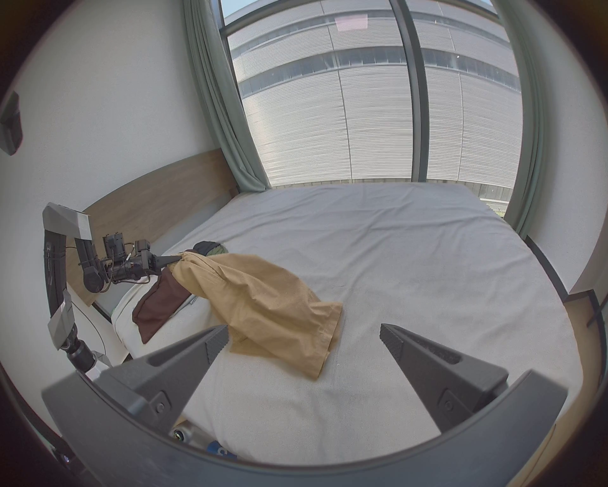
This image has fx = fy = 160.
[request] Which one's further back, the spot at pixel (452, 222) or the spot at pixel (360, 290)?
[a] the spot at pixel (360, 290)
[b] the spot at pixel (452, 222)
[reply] b
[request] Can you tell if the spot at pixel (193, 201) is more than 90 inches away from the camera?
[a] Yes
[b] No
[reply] b
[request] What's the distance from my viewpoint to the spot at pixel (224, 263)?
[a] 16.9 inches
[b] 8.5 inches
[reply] a
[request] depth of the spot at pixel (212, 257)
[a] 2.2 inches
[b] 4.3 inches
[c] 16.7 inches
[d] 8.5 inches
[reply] c
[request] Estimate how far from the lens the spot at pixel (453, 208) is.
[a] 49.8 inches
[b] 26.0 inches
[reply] b
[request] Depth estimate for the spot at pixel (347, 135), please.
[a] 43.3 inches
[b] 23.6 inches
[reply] a
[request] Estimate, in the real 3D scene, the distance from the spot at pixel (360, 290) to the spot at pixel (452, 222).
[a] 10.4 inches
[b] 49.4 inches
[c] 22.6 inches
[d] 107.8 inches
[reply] c
